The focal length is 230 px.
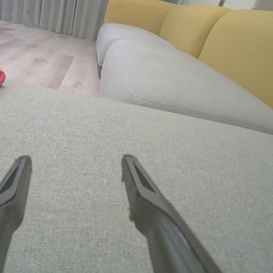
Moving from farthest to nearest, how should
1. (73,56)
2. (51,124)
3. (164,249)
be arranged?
1. (73,56)
2. (51,124)
3. (164,249)

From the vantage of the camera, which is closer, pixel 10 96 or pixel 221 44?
pixel 10 96

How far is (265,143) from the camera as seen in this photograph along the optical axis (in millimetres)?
468

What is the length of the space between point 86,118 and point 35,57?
6.118ft

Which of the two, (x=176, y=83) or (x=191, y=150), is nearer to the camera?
(x=191, y=150)

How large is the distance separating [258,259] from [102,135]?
0.20m

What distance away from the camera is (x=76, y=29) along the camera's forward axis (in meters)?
3.36

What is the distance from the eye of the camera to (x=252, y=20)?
128.9cm

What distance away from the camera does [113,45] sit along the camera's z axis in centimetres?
143.2

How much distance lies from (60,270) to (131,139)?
0.20 m

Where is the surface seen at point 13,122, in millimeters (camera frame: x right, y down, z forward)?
(-157, -18, 269)

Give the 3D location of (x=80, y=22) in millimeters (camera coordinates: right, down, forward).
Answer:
(-812, -1696, 3329)

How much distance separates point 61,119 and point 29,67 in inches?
60.86

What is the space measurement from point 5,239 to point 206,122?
453 mm

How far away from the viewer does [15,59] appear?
1685mm

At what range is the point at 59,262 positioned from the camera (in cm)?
15.5

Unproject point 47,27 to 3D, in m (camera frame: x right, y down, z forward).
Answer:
(-1.305, -1.660, 3.264)

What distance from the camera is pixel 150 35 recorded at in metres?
2.12

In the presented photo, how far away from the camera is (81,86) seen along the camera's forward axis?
157.3cm

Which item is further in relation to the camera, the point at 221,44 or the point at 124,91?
the point at 221,44

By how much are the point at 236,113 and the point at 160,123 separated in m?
0.41

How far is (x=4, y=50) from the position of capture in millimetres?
1805

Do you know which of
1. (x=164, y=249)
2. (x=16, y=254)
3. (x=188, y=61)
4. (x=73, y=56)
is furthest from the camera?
(x=73, y=56)
